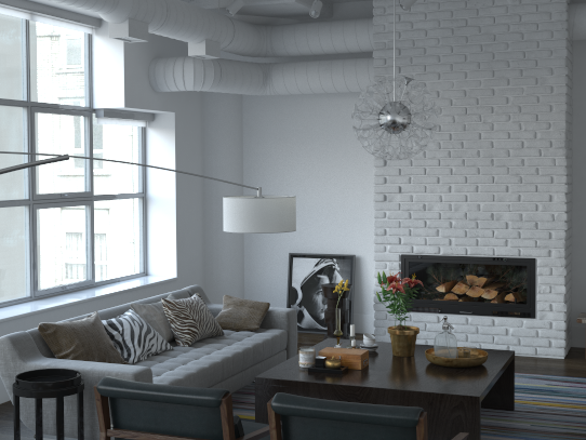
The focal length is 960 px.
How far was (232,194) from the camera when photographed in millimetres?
9688

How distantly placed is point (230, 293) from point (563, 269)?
3304mm

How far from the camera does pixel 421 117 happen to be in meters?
6.03

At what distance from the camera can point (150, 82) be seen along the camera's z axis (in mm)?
8567

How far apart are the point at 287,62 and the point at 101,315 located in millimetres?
4081

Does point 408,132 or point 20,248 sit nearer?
point 408,132

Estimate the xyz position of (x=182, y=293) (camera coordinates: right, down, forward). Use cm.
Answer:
(-87, 57, 747)

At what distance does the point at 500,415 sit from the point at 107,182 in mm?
36615

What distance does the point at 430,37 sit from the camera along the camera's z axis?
333 inches

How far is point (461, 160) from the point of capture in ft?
27.6

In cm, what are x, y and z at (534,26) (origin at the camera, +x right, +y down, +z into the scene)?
(202, -162, 814)

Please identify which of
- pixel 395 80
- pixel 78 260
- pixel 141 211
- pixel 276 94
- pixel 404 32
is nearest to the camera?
pixel 395 80

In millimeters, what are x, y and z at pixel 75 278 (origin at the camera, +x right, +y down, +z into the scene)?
(-9113, 2444, 39707)

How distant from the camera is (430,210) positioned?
28.0 ft

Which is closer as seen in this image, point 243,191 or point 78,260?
point 243,191

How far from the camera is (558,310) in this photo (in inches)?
323

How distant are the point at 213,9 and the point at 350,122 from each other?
1742 millimetres

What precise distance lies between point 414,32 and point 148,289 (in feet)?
10.8

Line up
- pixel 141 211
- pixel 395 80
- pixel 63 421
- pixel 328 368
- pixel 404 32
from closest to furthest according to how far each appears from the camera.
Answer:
pixel 63 421, pixel 328 368, pixel 395 80, pixel 404 32, pixel 141 211

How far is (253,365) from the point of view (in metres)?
6.73

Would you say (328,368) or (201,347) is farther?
(201,347)

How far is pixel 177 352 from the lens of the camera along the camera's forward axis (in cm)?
640

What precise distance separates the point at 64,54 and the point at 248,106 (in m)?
33.1
